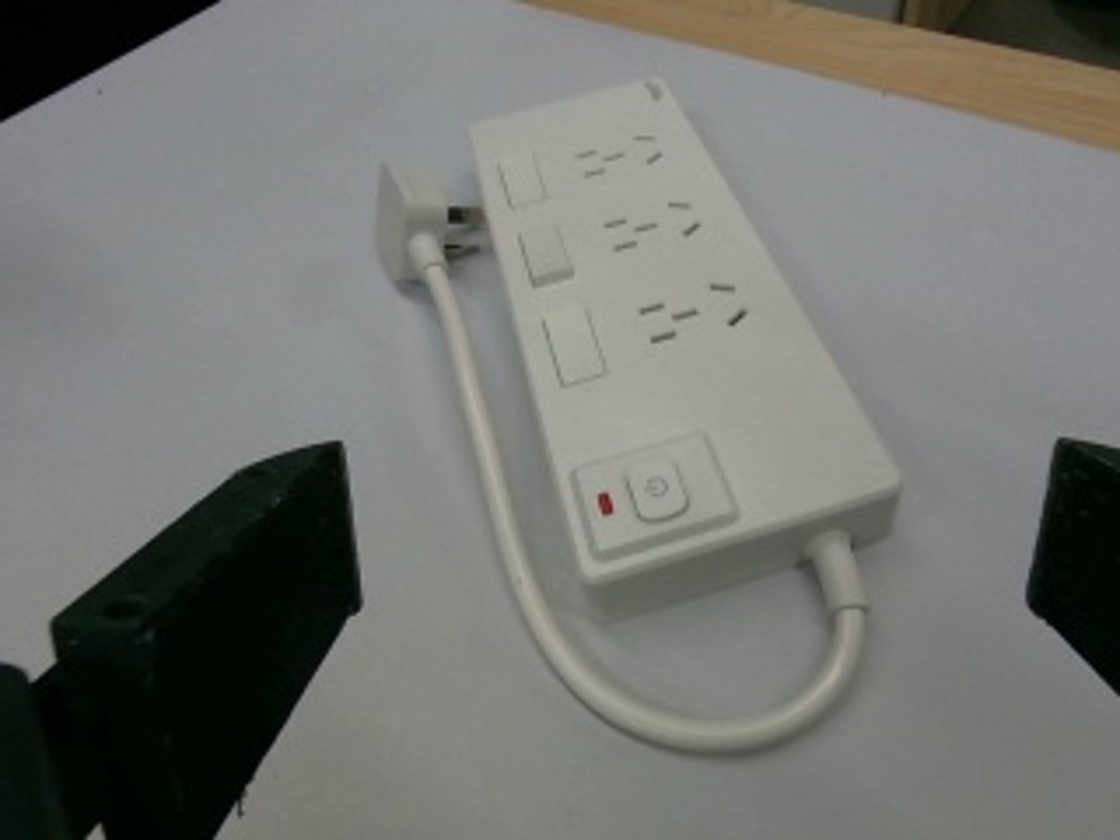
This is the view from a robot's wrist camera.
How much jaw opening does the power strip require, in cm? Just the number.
8.3
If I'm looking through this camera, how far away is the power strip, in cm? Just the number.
20.0
